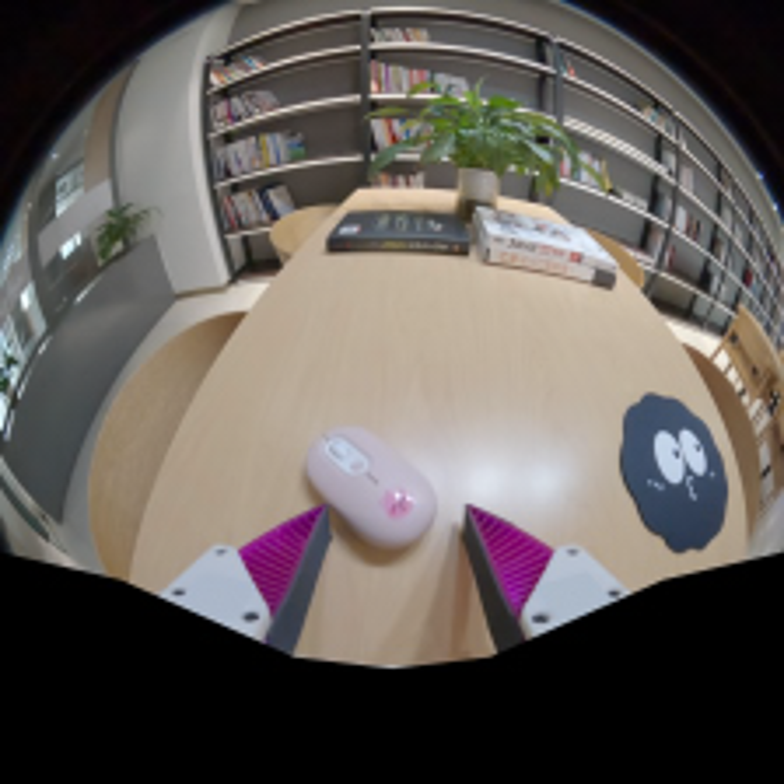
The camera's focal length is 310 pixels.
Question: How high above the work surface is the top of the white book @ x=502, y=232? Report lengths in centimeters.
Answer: about 5.3 cm

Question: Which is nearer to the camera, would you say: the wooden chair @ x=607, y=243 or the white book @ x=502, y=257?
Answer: the white book

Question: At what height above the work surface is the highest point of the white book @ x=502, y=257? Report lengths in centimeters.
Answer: about 2.8 cm

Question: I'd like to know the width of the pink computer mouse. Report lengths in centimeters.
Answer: about 5.5 cm

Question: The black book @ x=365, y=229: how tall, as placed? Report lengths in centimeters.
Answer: about 3.1 cm

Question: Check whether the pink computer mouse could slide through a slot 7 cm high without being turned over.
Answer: yes

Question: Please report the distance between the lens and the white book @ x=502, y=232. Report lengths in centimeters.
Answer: about 43.8 cm

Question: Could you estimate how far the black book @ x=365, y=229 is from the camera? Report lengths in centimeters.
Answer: about 49.3 cm

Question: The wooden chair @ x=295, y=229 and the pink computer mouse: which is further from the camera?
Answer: the wooden chair

